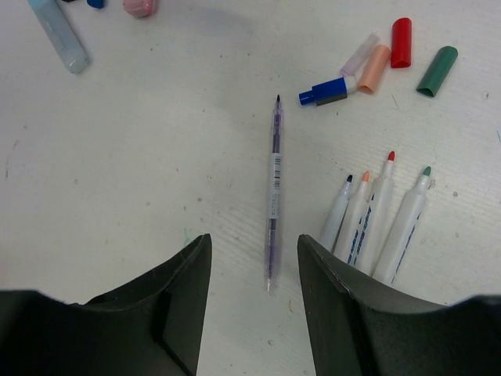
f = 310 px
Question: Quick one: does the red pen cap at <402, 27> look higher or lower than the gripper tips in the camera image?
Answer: Higher.

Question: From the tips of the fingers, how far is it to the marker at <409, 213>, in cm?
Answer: Around 11.5 cm.

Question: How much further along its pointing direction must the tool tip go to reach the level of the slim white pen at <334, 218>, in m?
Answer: Around 0.044 m.

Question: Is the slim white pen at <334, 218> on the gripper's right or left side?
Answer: Right.

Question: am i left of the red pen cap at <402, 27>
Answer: Yes.

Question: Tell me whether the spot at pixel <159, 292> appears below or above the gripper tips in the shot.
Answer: Below.

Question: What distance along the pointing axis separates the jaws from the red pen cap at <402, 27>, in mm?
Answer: Around 135 mm.

